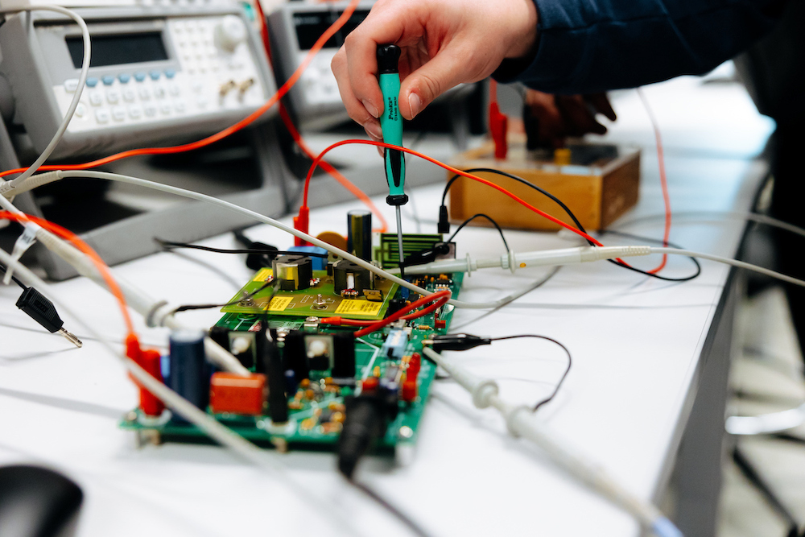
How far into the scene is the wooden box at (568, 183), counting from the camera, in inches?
Roughly 28.7 inches.
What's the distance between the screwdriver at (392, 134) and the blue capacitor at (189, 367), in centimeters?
The distance is about 22.1 centimeters.
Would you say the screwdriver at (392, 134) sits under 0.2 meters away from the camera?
Nope
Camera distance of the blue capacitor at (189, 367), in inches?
It's about 16.9 inches away.
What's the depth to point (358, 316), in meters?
The camera is 0.518 meters from point (358, 316).
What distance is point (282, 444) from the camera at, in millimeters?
Maybe 430 millimeters.
